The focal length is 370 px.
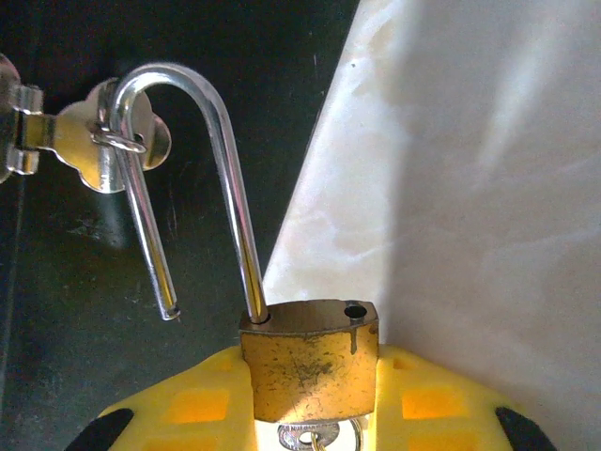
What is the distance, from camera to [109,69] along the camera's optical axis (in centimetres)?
8.5

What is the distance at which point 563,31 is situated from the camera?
0.224ft

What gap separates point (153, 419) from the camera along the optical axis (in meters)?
0.06

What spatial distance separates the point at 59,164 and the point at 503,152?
10.2 cm

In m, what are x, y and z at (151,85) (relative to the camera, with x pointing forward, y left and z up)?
(0.089, 0.037, 0.034)

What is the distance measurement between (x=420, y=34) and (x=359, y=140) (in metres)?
0.03

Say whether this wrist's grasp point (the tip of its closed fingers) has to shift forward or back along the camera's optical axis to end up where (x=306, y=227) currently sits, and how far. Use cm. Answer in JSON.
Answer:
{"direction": "forward", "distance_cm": 2.0}

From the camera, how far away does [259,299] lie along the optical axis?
8.8cm

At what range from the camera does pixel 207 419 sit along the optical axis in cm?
6.2

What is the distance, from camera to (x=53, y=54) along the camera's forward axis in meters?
0.08

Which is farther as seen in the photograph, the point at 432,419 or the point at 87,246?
the point at 87,246

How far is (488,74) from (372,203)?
0.04m

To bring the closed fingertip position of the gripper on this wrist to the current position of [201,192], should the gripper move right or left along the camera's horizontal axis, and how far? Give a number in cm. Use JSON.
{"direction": "left", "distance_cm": 3.1}

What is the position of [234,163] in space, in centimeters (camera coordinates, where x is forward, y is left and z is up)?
(8.5, 1.6, 1.4)

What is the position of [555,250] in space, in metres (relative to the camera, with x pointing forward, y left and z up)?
(0.069, -0.048, -0.005)

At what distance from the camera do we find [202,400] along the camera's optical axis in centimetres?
6.7

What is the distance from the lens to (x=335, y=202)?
4.17 inches

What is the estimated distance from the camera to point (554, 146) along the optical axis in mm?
69

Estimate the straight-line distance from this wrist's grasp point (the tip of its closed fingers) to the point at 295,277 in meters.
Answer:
0.03

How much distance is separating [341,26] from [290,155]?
0.126 ft

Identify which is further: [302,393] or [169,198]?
[169,198]

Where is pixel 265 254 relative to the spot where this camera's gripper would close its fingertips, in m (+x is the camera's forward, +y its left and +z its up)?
(0.031, 0.013, 0.026)

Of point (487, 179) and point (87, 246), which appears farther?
point (87, 246)

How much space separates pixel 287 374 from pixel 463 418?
3.5 cm

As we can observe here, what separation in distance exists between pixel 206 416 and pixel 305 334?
25 mm
